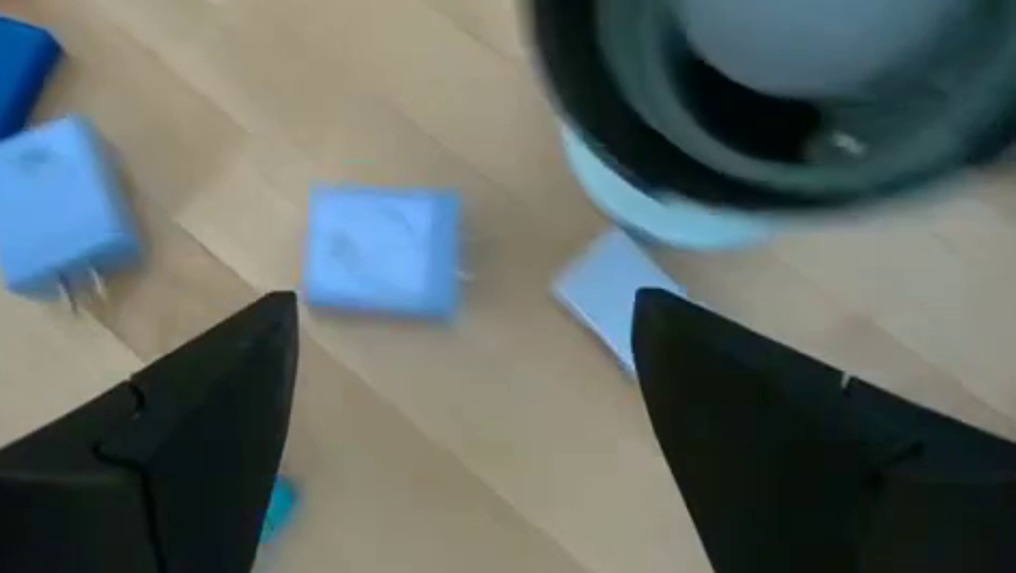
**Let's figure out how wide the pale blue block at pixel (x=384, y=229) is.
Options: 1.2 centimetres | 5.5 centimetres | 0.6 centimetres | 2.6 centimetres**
5.5 centimetres

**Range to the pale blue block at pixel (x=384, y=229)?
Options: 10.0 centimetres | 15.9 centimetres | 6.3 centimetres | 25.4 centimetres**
25.4 centimetres

